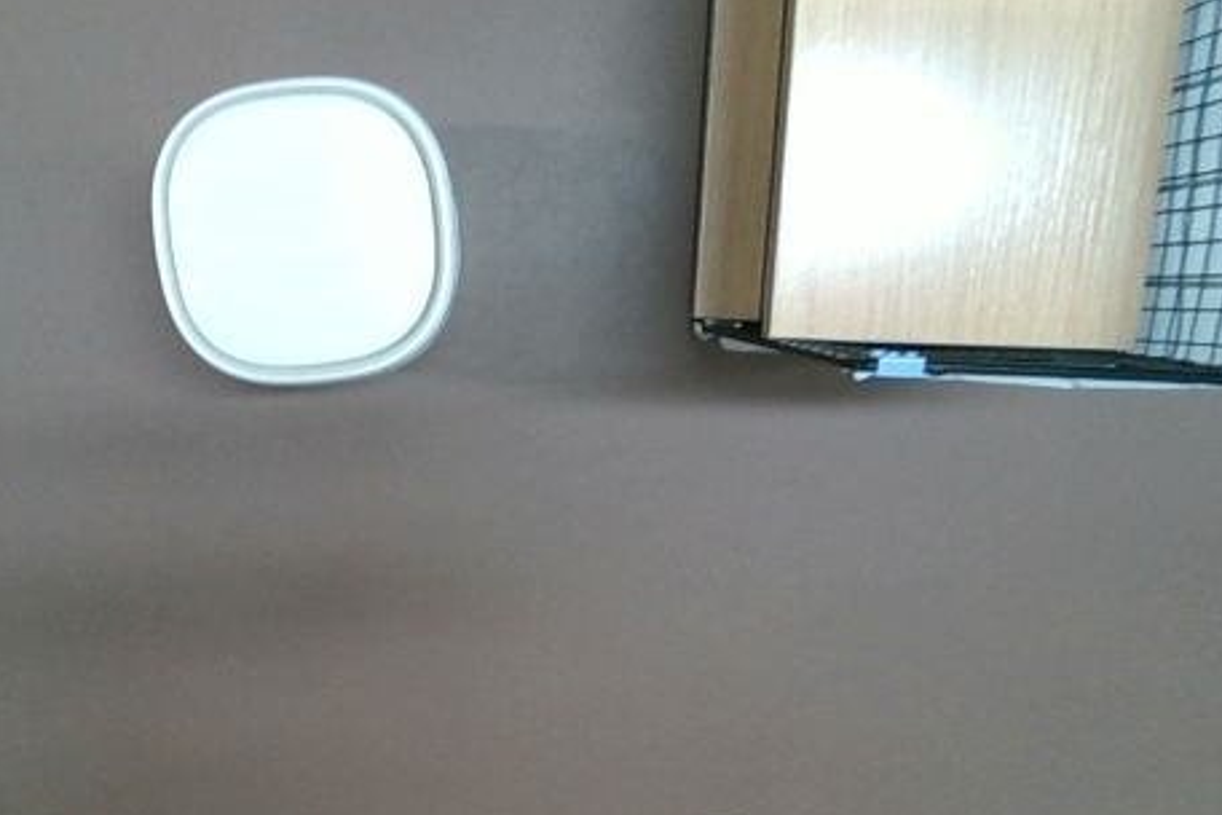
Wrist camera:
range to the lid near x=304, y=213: 44.6 cm
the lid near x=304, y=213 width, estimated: 13.1 cm
